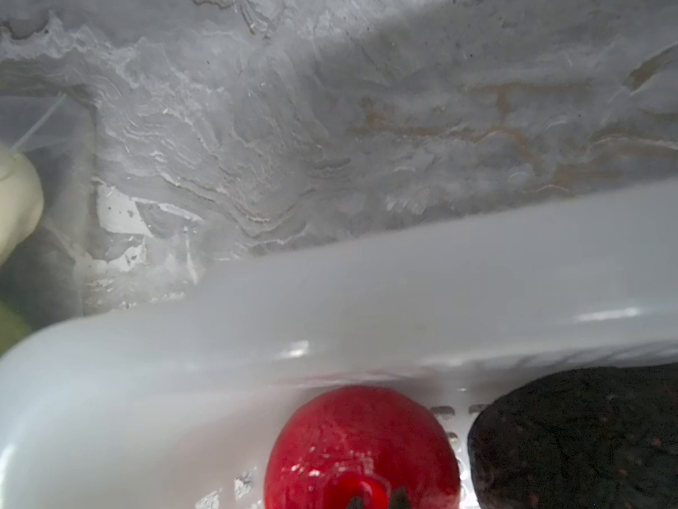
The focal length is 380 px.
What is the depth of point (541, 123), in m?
0.141
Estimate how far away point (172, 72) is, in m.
0.177
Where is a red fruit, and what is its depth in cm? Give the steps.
Position in the image: (342, 436)
Edges: (264, 503), (456, 458)
Apparent size = √((456 - 264)² + (503 - 458)²) = 197 px
Physical size ≈ 5.8 cm
Distance = focal length · physical size / apparent size = 380 · 5.8 / 197 = 11.2 cm
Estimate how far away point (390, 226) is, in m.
0.156
